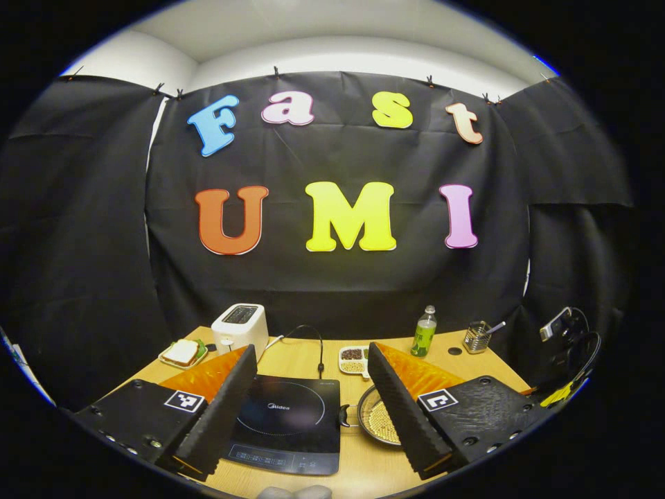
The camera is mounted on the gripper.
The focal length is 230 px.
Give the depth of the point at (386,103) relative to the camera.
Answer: 768 mm.
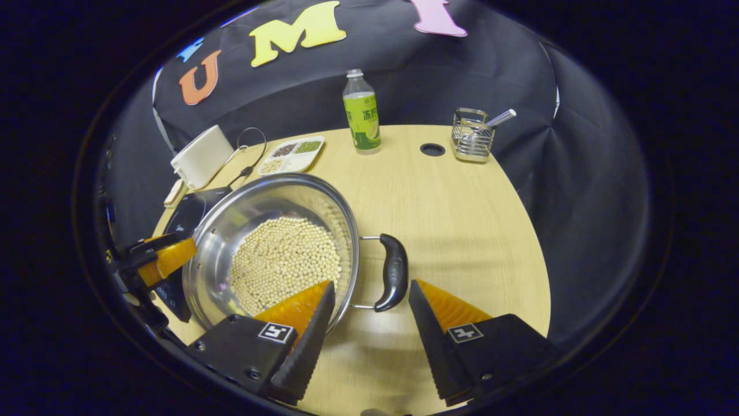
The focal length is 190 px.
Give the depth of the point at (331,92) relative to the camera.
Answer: 485 mm.
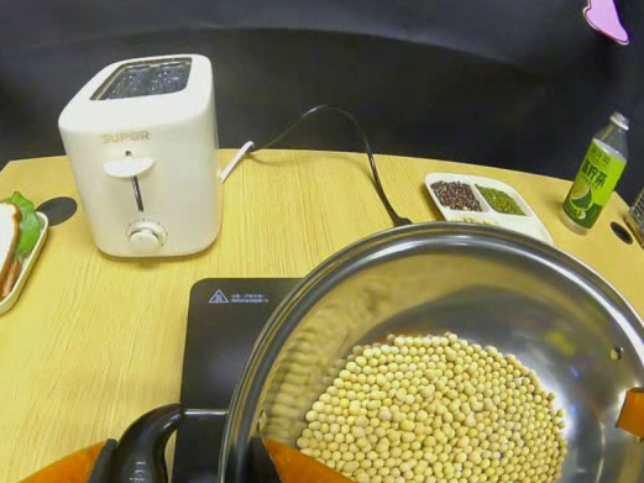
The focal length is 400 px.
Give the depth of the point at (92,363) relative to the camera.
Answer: 235 mm.
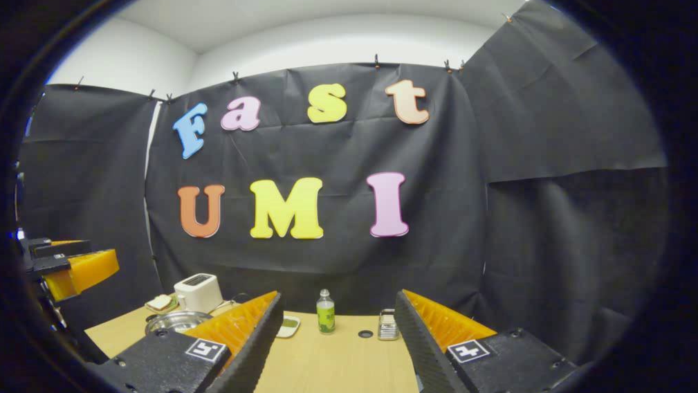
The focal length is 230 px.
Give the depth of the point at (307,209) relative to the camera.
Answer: 983 mm.
